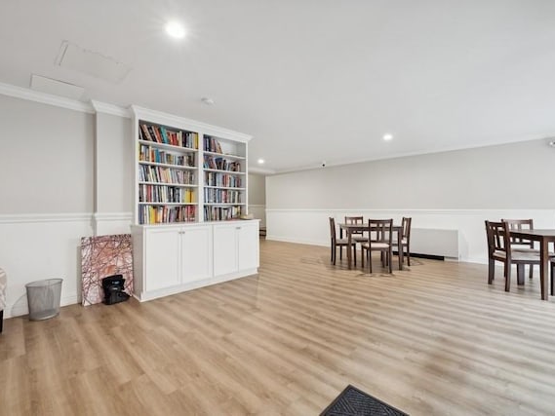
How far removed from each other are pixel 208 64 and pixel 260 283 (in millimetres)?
2933

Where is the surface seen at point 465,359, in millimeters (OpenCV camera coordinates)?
(1388, 1123, 1888)

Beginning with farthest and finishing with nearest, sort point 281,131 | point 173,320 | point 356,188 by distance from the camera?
1. point 356,188
2. point 281,131
3. point 173,320

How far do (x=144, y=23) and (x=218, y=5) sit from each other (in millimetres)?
570

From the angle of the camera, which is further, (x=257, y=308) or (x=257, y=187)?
(x=257, y=187)

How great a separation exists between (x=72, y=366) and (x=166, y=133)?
113 inches

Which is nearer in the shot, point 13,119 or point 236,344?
point 236,344

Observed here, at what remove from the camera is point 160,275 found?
3.26 metres

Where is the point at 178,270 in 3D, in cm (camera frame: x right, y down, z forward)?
(-132, 83, 341)

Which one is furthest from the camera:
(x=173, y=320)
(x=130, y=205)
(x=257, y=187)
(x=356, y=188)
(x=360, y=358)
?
(x=257, y=187)

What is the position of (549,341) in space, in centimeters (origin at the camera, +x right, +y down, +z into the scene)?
(227, 112, 213)

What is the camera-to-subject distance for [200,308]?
2.93 m

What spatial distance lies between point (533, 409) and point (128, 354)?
2642 mm

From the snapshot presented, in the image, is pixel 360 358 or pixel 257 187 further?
pixel 257 187

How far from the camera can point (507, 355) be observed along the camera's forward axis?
194cm

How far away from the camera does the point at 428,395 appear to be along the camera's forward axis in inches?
60.7

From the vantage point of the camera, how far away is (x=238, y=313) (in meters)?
2.78

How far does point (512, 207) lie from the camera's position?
4.92 meters

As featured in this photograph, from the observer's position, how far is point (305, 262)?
5.33m

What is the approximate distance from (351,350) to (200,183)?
2.98m

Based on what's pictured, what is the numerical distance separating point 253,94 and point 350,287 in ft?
9.32

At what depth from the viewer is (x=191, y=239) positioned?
11.7ft

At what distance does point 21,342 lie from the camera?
222 centimetres
